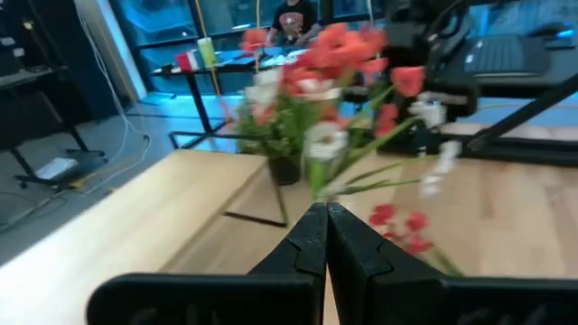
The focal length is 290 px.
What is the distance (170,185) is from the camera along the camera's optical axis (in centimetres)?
43.4

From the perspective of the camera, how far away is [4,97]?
2610mm

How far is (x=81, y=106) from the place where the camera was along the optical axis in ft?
12.969

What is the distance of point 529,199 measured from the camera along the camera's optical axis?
498mm

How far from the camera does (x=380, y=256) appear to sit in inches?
2.54

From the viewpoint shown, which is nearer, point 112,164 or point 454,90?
point 454,90

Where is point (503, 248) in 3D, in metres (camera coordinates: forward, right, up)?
(0.423, 0.310, -0.122)

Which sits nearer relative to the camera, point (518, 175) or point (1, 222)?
point (518, 175)

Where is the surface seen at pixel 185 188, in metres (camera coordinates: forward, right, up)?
(0.422, -0.153, -0.033)

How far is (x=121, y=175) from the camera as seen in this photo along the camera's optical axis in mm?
2956

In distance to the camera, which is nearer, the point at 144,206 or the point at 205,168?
the point at 144,206

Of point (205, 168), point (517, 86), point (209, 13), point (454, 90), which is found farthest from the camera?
point (209, 13)

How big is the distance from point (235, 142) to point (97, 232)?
0.928 ft

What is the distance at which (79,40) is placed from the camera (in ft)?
12.587

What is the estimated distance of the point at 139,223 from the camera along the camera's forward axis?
1.198 feet

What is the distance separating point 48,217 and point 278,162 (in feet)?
9.189

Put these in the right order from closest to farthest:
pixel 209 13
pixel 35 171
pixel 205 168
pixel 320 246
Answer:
pixel 320 246 < pixel 205 168 < pixel 35 171 < pixel 209 13

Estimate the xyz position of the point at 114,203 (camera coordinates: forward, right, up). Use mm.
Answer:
(416, -255, -55)

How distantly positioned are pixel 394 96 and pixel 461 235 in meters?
0.252

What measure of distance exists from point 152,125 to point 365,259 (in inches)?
181.08

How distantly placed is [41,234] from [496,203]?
2.959 m

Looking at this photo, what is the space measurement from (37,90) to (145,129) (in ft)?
4.485

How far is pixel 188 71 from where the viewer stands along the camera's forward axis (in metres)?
2.582
